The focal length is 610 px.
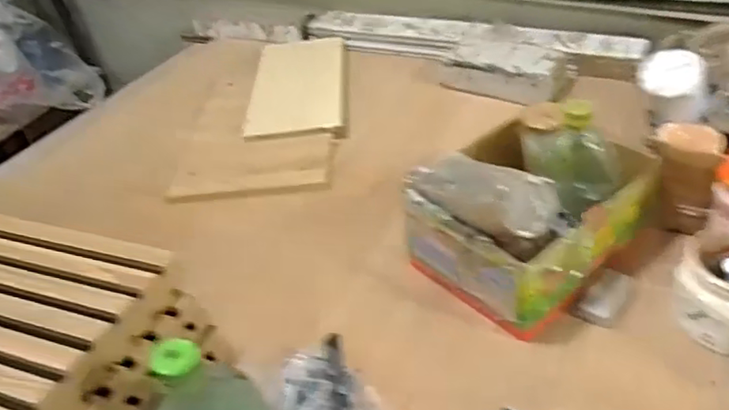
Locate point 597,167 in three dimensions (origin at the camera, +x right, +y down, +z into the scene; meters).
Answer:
(0.256, -0.041, 0.654)

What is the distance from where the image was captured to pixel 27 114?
1421mm

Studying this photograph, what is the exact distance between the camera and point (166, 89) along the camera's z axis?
1.186m

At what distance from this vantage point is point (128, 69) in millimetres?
1600

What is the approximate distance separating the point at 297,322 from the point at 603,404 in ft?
1.054

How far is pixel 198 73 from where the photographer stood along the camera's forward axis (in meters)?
1.196

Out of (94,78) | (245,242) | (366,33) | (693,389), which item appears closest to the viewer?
(693,389)

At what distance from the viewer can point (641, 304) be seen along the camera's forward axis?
2.056 ft

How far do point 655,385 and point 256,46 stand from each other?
0.973 metres

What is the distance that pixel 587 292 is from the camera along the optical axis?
652mm

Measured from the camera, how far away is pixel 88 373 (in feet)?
1.704

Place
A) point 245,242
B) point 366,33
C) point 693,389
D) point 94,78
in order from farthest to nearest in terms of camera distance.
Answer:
point 94,78, point 366,33, point 245,242, point 693,389

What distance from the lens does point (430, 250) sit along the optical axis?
0.682 m

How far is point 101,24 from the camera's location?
1.530 meters

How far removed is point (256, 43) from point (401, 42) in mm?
316

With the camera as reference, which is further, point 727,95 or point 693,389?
point 727,95

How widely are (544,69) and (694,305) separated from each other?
0.491 meters

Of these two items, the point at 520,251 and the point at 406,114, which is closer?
the point at 520,251

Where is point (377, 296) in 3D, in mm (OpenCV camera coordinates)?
(16, 105, 708)

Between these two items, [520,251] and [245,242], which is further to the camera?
[245,242]

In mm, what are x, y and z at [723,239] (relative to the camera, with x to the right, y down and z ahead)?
(370, 36, 608)

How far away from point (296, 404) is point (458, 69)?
2.194 ft

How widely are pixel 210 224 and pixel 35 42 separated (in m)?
0.870
